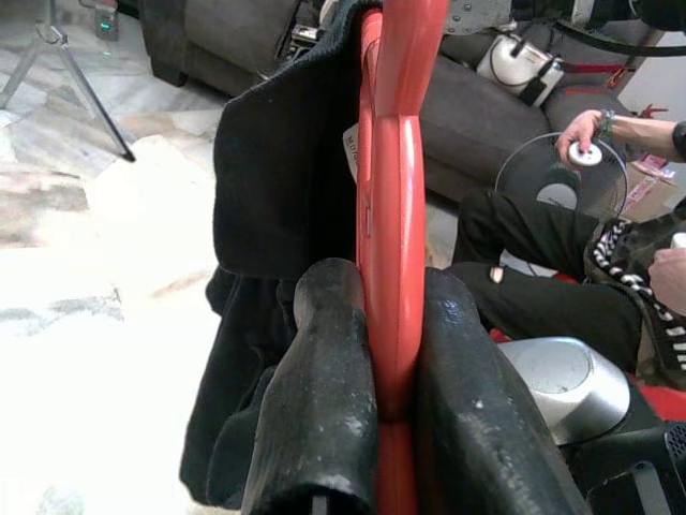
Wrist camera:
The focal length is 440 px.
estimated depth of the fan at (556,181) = 1221 mm
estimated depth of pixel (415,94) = 66 mm
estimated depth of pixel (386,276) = 65 mm
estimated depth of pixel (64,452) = 774 mm
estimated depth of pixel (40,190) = 1170 mm
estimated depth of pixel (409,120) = 68 mm
